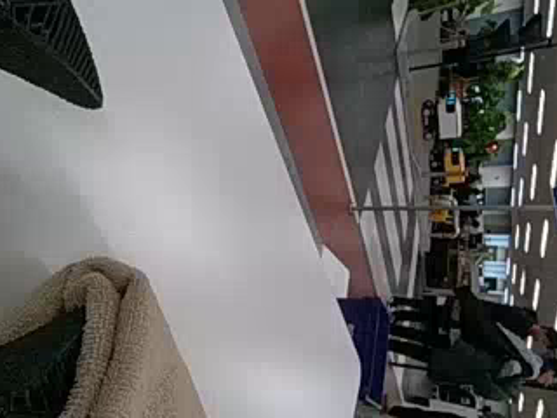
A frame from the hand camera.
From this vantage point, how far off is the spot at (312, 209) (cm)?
Approximately 288.1 cm.

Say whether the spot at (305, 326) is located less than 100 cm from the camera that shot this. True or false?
true

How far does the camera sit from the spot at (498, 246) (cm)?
Looks like 811.7 cm.

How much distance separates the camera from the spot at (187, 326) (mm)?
About 293 mm.

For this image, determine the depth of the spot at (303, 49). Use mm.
2680 mm, roughly.

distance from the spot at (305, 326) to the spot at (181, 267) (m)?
I'd say 0.258 m.

